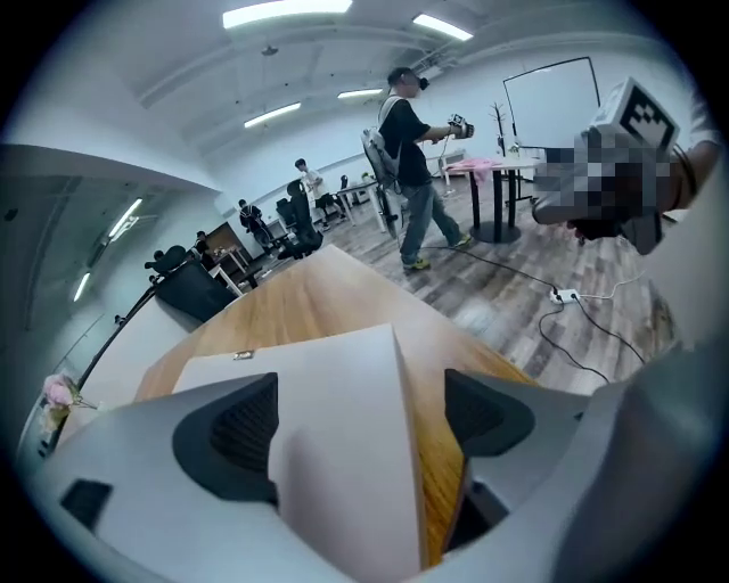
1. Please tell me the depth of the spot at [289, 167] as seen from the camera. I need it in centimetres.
387.5cm.
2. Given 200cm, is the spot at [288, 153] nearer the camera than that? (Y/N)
N.
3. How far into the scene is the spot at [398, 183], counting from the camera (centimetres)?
114.3cm.
